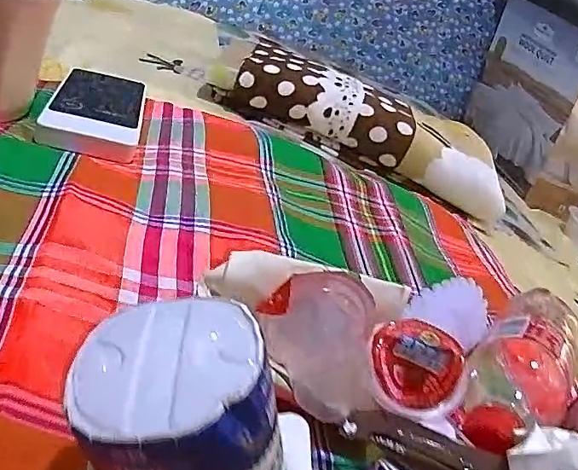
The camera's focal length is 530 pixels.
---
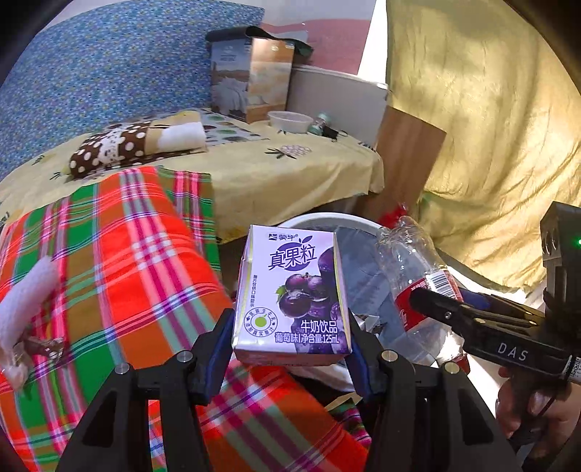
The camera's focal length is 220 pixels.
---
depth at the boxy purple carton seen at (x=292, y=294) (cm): 10.0
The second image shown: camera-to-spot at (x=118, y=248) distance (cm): 19.2
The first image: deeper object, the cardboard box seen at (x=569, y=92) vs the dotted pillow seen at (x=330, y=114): cardboard box
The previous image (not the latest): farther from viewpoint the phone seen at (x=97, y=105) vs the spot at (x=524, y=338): phone seen at (x=97, y=105)
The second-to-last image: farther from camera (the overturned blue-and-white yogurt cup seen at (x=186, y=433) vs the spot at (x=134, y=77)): spot at (x=134, y=77)
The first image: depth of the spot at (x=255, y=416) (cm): 10.3
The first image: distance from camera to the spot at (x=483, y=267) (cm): 43.3
